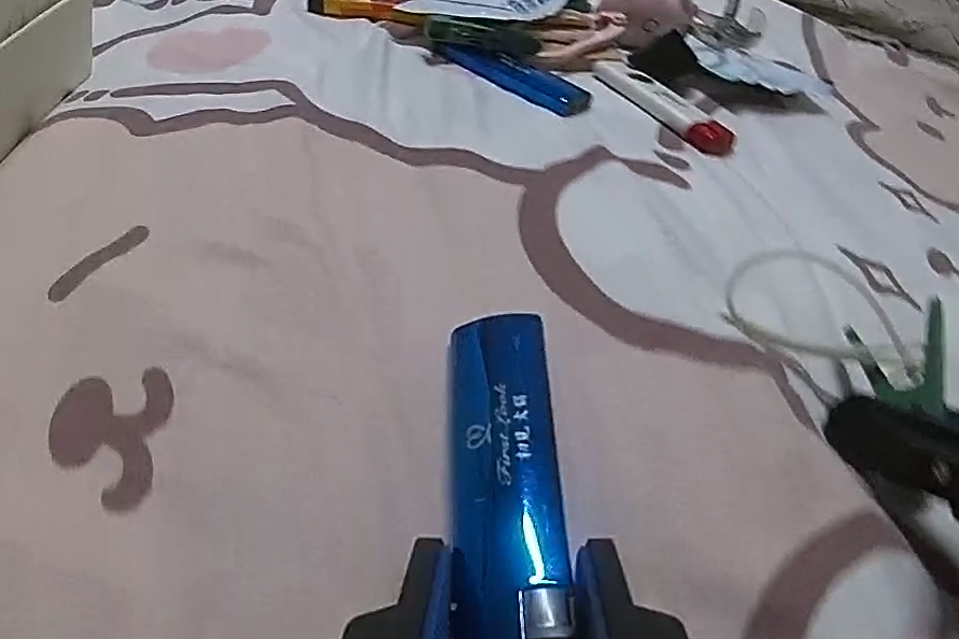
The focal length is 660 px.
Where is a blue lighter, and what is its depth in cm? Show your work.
Pixel: (510, 452)
Edge pixels: (447, 495), (561, 491)
Size in pixels = sqrt((561 - 447)^2 + (495 - 491)^2) = 114 px
True size: about 2.2 cm
Depth = focal length * true size / size in pixels = 660 * 2.2 / 114 = 12.7 cm
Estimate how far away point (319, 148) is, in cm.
20.6
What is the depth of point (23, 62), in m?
0.183
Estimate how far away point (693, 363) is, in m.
0.164
